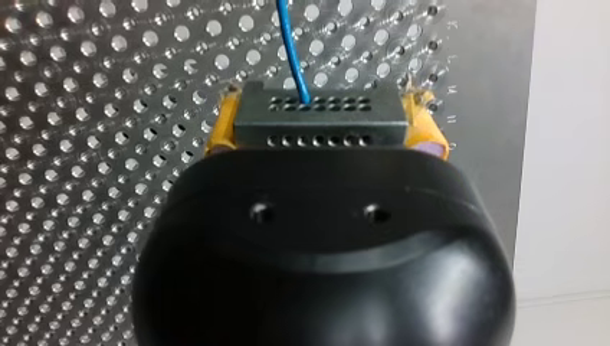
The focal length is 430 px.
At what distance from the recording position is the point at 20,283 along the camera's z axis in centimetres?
34.4

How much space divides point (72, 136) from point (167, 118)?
67mm

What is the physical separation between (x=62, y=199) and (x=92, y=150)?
4.8 centimetres

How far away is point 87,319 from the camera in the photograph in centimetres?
35.8

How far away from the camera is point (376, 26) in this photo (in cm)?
26.4

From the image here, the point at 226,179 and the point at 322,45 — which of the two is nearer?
the point at 226,179

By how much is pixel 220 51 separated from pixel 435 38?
0.13 m

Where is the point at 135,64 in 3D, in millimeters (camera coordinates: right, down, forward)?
(-106, -72, 273)

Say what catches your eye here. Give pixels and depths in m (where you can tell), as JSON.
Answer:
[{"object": "dark grey connector", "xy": [317, 108], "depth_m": 0.111}, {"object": "blue cable", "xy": [291, 49]}]

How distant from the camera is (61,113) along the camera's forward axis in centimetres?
28.7

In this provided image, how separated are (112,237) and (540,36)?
0.36m

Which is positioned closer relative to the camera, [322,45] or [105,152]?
[322,45]

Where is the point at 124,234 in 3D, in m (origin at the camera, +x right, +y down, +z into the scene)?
(-0.135, 0.042, 0.324)

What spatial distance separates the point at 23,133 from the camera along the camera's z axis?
0.29 m

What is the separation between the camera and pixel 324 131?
10.8 cm

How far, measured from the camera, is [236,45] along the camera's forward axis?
0.887 ft

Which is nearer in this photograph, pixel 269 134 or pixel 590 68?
pixel 269 134

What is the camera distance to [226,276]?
0.06 m
